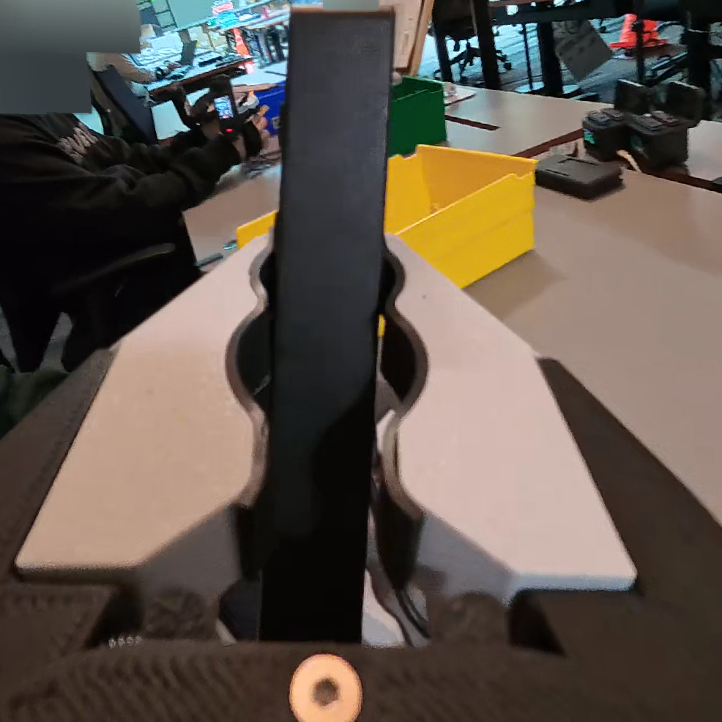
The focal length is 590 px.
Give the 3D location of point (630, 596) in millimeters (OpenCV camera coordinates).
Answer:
(28, 23, 67)

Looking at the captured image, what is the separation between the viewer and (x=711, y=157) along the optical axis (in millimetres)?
742

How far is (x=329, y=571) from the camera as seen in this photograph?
0.126 meters

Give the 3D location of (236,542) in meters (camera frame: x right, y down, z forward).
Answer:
(-0.015, 0.021, 0.074)

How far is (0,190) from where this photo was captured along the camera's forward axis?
966 millimetres

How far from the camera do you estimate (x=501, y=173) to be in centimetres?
65.5

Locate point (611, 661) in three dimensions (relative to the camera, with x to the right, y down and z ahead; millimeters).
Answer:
(23, 27, 61)

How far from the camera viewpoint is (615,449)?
0.268ft

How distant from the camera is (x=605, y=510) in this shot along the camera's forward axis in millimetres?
74

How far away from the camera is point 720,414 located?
1.397ft

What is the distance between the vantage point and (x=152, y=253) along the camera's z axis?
3.445ft

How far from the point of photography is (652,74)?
3.009m
